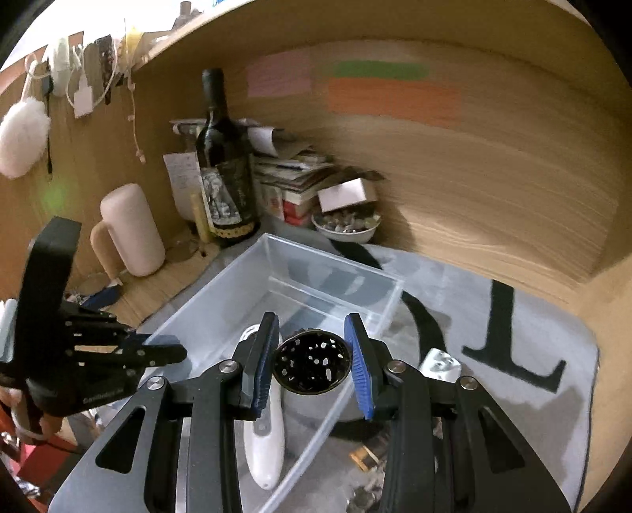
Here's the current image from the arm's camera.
Where along the depth axis is the white cap at pixel (x=437, y=362), counting from the camera?
Estimated at 190 millimeters.

the camera and the spot at (x=321, y=67) less than 200 millimeters apart?
no

Is the spot at (x=424, y=288) more remote from the camera than the spot at (x=259, y=378)?
yes

The spot at (x=478, y=296) vs the spot at (x=265, y=412), which is nearer the lens?
The spot at (x=265, y=412) sits closer.

